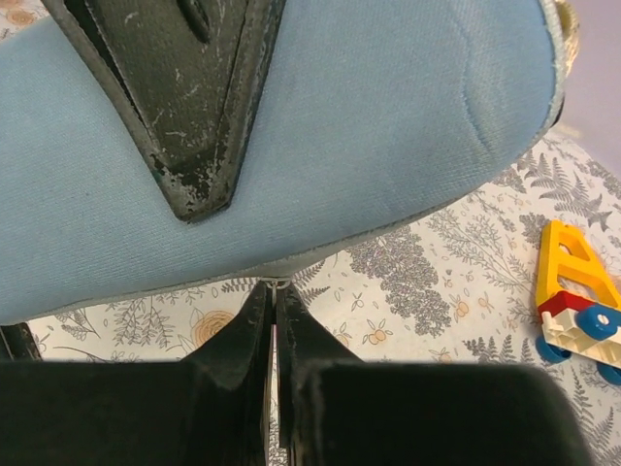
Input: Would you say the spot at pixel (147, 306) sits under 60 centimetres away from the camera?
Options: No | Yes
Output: Yes
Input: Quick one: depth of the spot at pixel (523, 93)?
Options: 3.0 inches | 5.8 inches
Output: 3.0 inches
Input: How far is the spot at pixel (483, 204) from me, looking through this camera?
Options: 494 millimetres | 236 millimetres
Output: 494 millimetres
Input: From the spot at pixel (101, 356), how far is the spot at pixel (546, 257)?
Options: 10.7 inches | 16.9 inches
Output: 16.9 inches
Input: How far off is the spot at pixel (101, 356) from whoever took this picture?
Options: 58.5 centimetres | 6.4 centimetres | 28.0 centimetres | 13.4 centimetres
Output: 28.0 centimetres
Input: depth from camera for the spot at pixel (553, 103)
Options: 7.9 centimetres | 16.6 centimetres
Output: 7.9 centimetres
